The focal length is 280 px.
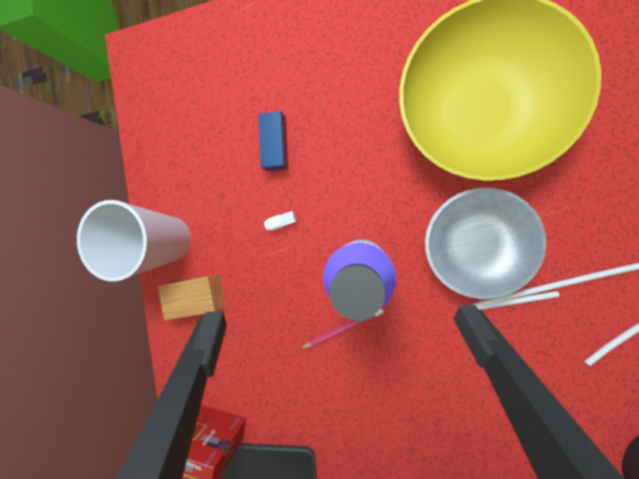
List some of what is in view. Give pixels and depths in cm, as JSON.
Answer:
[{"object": "cup", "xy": [123, 239], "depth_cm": 30.7}, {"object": "block", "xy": [273, 141], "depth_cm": 29.6}, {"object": "pencil", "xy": [337, 330], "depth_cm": 30.2}, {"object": "bowl", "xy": [485, 242], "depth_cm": 27.7}, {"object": "plug", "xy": [280, 221], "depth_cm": 30.4}, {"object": "bottle", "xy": [359, 281], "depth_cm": 15.0}]

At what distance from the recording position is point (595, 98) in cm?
22.2

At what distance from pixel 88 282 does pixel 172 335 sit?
0.997ft

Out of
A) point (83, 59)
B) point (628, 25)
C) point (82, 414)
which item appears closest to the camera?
point (628, 25)

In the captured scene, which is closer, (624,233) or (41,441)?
(624,233)

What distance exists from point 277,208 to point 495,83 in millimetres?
255

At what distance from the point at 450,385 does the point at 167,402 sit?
29.9 centimetres

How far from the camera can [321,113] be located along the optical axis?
30.6 cm

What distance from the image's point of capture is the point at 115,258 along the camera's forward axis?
0.956 ft

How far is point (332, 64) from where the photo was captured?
0.302 metres

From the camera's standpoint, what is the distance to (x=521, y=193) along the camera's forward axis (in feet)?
0.898

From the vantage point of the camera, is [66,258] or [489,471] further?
[66,258]

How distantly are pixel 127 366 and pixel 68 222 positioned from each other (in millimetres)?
307

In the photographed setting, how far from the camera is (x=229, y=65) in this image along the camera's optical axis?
1.060 feet

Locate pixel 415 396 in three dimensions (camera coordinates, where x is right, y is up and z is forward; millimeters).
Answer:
(103, -168, 296)

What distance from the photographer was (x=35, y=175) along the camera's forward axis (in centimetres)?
45.7

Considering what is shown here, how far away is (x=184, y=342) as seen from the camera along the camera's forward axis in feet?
1.121

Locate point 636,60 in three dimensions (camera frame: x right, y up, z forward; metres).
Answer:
(0.292, 0.165, 0.255)
